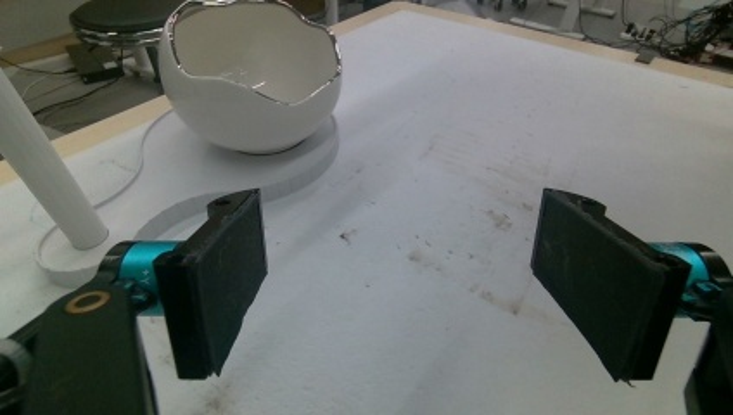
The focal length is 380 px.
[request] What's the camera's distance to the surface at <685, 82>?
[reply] 0.484m
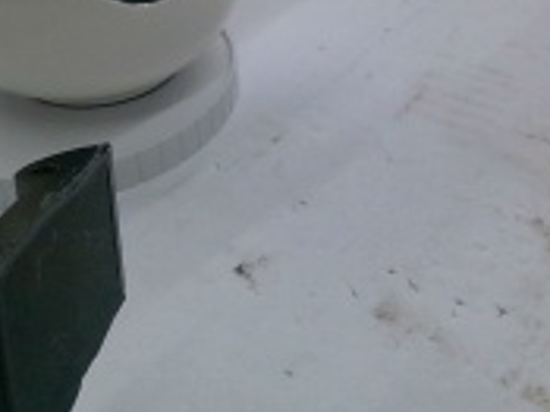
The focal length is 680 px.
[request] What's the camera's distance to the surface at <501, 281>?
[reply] 0.237m
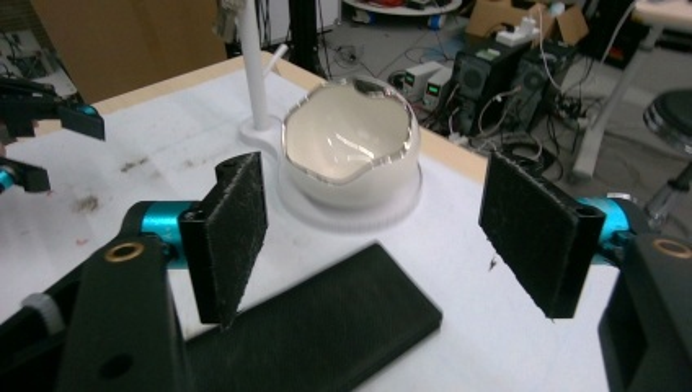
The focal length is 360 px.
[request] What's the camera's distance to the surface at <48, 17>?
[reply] 1.411m
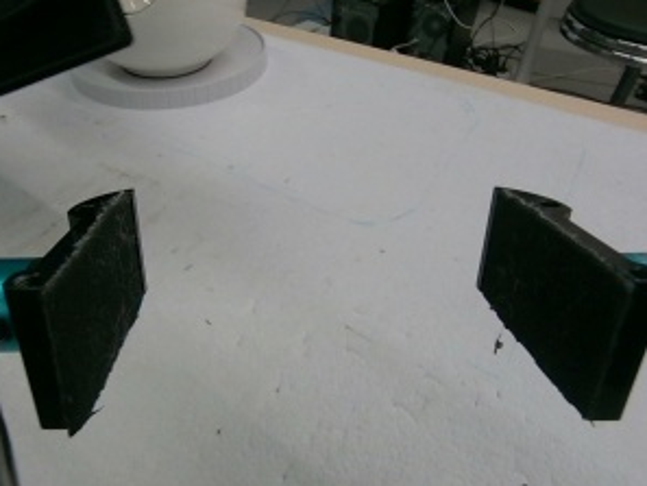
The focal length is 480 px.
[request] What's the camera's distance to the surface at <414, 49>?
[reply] 1.688m
